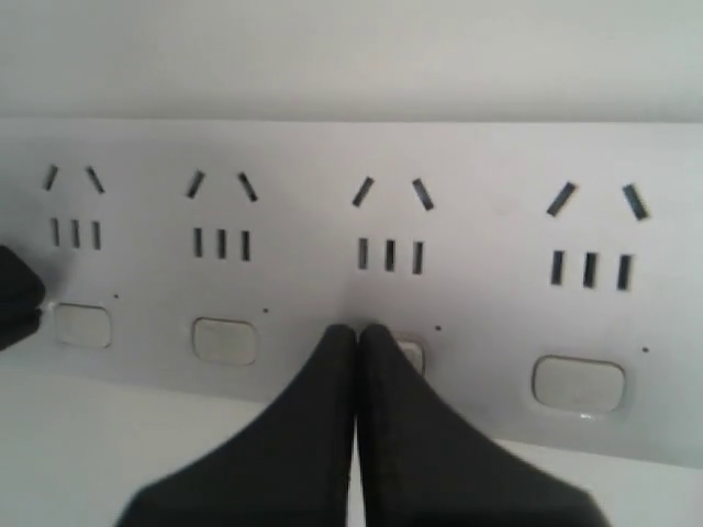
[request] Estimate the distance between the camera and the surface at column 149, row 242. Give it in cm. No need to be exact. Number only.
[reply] 13
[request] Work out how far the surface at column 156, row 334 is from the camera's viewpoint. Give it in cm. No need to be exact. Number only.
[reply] 14
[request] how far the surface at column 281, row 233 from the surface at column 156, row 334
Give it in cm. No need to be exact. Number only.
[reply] 4
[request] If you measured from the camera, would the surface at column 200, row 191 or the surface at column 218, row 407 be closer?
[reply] surface at column 200, row 191
